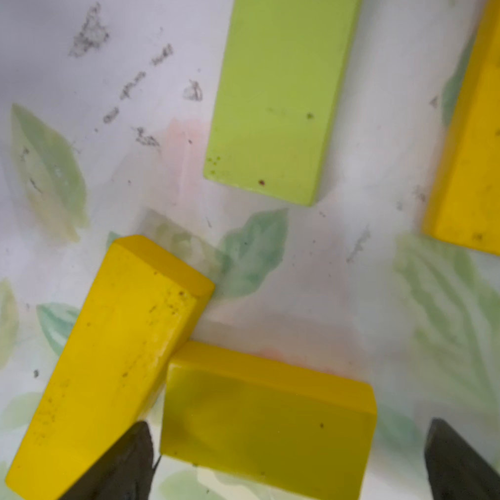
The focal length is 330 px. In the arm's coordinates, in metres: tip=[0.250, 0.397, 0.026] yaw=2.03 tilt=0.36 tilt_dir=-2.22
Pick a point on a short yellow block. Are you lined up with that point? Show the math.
Short yellow block: pixel (269, 425)
Spot straight below the gripper: (290, 430)
Offset right in the image: about -0.005 m
Offset up in the image: about 0.000 m
Image right, in the arm's axes = (cos(yaw), sin(yaw)) = (cos(2.03), sin(2.03)) = (-0.443, 0.896)
Image up, in the arm's axes = (-sin(yaw), cos(yaw)) = (-0.896, -0.443)
Move = offset right * image right + offset up * image up = -0.005 * (-0.443, 0.896) + 0.000 * (-0.896, -0.443) = (0.002, -0.004) m
New position = tip + move = (0.250, 0.397) + (0.002, -0.004) = (0.252, 0.393) m
Length of the move = sqrt(0.002^2 + (-0.004)^2) = 0.004 m
Lined up (within 0.02 m)? 0.004 < 0.02, so yes
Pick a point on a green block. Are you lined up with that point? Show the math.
Green block: pixel (284, 61)
Spot straight below the gripper: (290, 430)
Offset right in the image: about -0.002 m
Offset up in the image: about 0.091 m
Image right, in the arm's axes = (cos(yaw), sin(yaw)) = (cos(2.03), sin(2.03)) = (-0.443, 0.896)
Image up, in the arm's axes = (-sin(yaw), cos(yaw)) = (-0.896, -0.443)
Move = offset right * image right + offset up * image up = -0.002 * (-0.443, 0.896) + 0.091 * (-0.896, -0.443) = (-0.081, -0.042) m
New position = tip + move = (0.250, 0.397) + (-0.081, -0.042) = (0.169, 0.355) m
Length of the move = sqrt((-0.081)^2 + (-0.042)^2) = 0.091 m
Lined up (within 0.02 m)? 0.091 >= 0.02, so no
